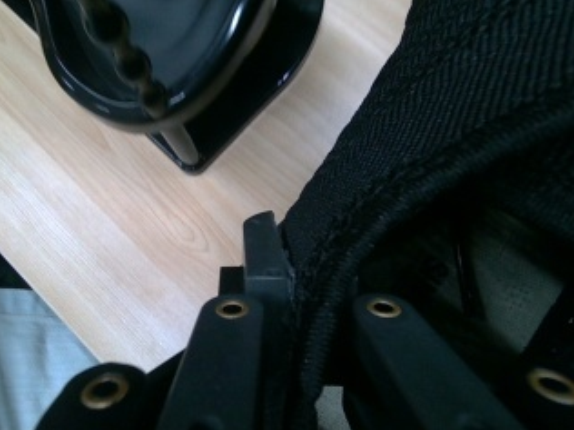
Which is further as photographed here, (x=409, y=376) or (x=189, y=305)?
(x=189, y=305)

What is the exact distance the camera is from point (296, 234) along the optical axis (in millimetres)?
92

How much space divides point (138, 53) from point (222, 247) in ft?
0.565

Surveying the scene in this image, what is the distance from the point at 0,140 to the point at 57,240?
0.102 meters

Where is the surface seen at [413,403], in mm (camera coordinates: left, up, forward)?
(-16, -24, 51)

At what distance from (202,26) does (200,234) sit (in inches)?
6.13

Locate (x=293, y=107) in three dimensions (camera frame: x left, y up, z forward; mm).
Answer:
(-5, 88, 325)

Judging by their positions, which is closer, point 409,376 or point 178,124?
point 409,376

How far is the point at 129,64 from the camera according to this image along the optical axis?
6.36 inches

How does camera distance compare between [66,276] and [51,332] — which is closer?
[66,276]

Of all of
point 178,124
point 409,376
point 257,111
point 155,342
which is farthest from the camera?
point 257,111

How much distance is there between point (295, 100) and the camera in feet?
1.069

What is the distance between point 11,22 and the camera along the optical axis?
1.077ft

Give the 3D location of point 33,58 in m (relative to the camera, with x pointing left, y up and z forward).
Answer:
(0.222, 0.137, 0.324)

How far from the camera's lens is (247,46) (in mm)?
202

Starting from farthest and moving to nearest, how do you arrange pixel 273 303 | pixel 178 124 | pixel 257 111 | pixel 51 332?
pixel 51 332
pixel 257 111
pixel 178 124
pixel 273 303

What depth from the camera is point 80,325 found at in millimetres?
291

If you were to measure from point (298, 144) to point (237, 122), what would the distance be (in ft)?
0.172

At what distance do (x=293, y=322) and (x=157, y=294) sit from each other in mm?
242

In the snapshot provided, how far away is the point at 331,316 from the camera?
0.247 ft

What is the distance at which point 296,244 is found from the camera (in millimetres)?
90

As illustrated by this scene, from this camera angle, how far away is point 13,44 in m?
0.325

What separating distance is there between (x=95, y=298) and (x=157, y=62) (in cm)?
18.8
